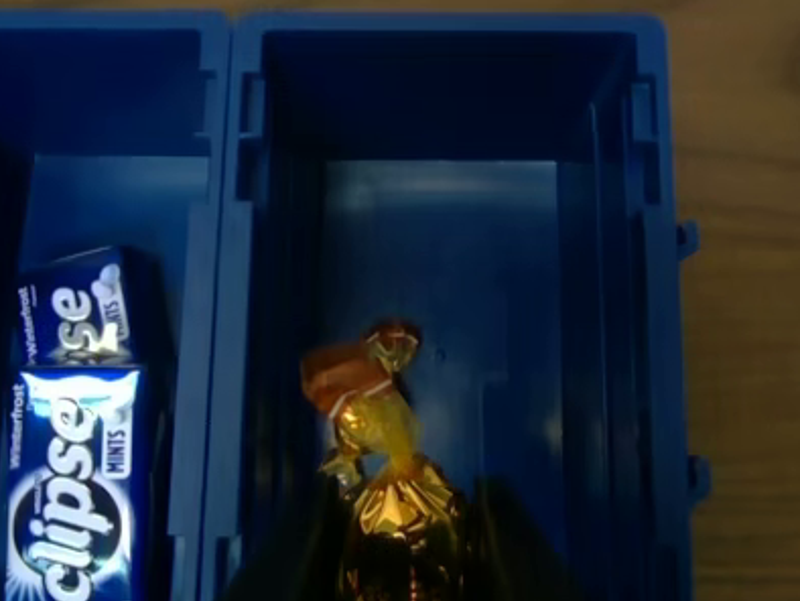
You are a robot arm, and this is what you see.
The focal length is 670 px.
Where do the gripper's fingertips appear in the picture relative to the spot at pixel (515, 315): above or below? below
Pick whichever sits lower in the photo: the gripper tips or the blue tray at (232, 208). the gripper tips
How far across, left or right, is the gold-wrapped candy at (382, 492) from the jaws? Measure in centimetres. left: 0.5
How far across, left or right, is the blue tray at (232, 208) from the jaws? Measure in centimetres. left: 4.3
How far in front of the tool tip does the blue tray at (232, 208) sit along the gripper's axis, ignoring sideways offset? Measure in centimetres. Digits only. 6.2
